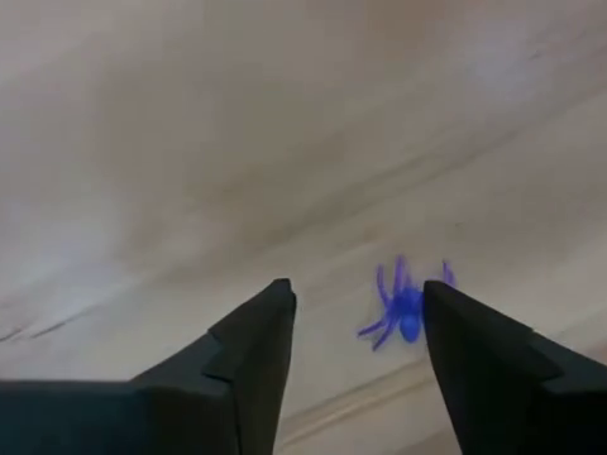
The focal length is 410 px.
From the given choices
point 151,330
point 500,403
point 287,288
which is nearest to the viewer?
point 500,403

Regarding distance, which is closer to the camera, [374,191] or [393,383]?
[374,191]

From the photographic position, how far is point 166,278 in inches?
4.67

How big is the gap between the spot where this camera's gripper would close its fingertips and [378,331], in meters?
0.02

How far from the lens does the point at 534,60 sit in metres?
0.10

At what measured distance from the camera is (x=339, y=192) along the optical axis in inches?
4.41

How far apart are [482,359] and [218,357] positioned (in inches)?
1.82

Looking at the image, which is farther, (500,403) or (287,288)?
(287,288)

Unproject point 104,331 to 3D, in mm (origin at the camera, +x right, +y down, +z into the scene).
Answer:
(-59, 31, 123)

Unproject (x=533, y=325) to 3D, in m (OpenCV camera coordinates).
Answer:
(0.074, 0.031, 0.127)

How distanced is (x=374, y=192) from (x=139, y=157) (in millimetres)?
63

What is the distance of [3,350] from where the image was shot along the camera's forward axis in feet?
0.41

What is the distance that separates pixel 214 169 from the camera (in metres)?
0.11

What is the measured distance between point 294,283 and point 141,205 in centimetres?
4.7

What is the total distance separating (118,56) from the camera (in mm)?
100

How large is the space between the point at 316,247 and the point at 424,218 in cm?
3.2

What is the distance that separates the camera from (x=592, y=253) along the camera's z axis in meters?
0.12

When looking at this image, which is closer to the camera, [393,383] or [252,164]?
[252,164]

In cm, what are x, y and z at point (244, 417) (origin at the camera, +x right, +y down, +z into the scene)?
(-0.9, 2.9, 6.2)

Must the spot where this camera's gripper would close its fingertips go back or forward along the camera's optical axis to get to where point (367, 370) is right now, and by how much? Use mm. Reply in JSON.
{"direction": "forward", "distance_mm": 22}

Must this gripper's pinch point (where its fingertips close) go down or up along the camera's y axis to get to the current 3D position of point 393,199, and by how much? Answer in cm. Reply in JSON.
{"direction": "up", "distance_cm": 2.8}

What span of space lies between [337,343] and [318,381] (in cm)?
1.5

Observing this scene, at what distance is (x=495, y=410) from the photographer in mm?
68

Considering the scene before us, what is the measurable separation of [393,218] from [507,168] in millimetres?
34

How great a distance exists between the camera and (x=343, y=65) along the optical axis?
10.2cm

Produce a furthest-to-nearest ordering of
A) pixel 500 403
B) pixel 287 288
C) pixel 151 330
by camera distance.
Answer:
pixel 151 330
pixel 287 288
pixel 500 403

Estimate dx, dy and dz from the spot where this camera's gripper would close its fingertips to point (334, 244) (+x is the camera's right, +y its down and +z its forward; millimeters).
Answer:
(-7, -15, 8)
